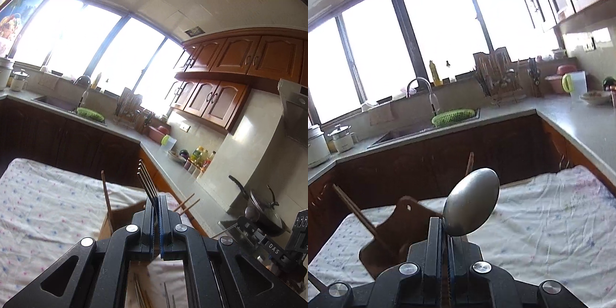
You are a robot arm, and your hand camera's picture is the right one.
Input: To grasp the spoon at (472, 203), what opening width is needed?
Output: 2.1 cm
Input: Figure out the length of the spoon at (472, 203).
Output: 3.7 cm
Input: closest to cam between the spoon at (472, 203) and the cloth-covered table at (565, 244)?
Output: The spoon
